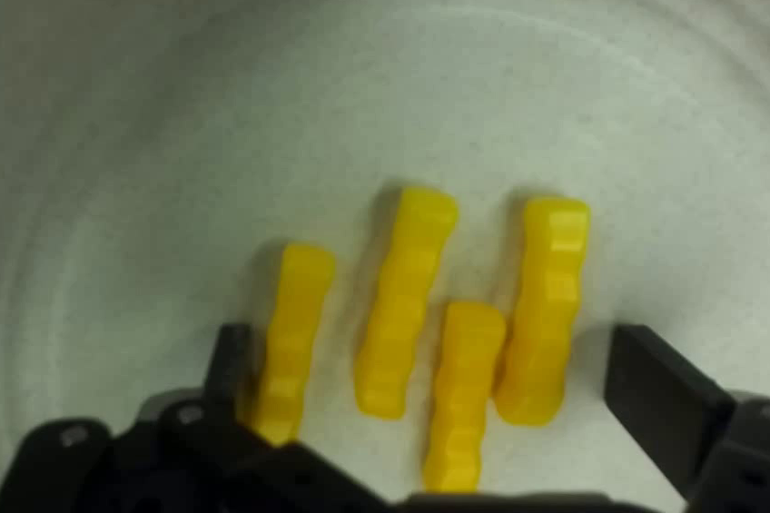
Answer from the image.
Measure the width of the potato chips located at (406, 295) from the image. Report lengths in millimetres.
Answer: 13 mm
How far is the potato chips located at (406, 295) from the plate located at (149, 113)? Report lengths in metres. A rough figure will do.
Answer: 0.07 m
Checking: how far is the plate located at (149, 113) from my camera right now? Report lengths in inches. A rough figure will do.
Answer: 6 in
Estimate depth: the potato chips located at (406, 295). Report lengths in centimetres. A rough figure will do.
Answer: 15 cm
